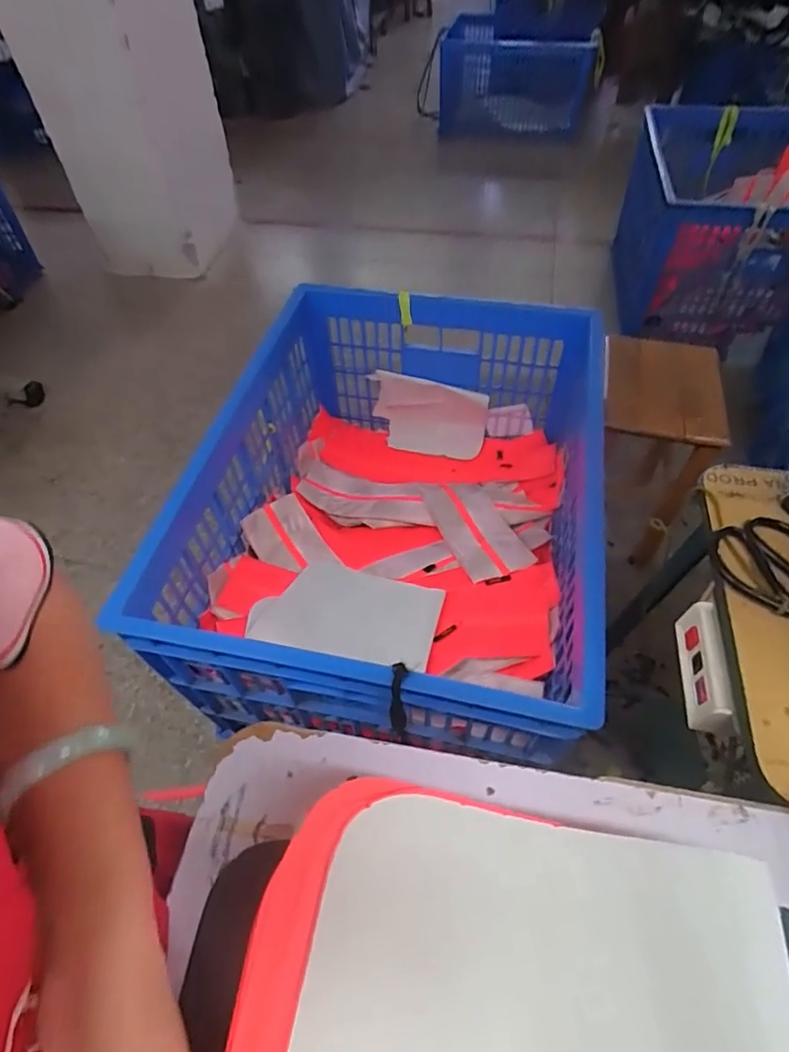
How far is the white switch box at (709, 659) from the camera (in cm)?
51.0
